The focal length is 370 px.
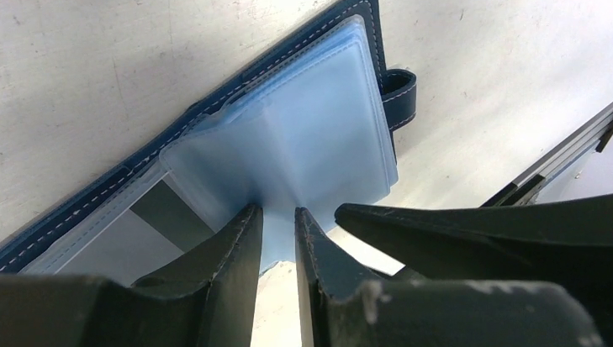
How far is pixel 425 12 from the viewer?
157 mm

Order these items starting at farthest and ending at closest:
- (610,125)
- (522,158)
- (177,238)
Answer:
(610,125), (522,158), (177,238)

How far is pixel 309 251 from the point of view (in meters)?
0.094

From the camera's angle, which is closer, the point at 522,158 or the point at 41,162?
the point at 41,162

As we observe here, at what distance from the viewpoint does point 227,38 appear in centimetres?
10.7

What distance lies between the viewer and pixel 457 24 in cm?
17.6

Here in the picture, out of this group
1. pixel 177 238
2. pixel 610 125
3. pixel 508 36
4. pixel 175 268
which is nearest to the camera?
pixel 175 268

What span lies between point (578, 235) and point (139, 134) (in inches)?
5.25

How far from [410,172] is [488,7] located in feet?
0.325

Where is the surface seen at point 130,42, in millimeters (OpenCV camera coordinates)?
(-45, -34, 91)

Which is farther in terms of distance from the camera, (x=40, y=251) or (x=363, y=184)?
(x=363, y=184)

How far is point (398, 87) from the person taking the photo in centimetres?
16.2

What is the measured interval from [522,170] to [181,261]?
0.412 m

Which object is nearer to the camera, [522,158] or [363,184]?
[363,184]

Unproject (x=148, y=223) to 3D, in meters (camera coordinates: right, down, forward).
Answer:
(-0.055, 0.018, 0.124)

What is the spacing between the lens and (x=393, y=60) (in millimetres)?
161

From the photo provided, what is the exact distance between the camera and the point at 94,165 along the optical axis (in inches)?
4.03

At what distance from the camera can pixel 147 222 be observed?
12.3 centimetres

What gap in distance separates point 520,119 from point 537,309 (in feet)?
1.047

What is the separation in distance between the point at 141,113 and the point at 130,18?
0.086 feet

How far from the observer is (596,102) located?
43.4 cm

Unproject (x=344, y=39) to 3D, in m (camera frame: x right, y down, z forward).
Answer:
(0.013, -0.047, 0.129)

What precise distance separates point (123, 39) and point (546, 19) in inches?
9.86
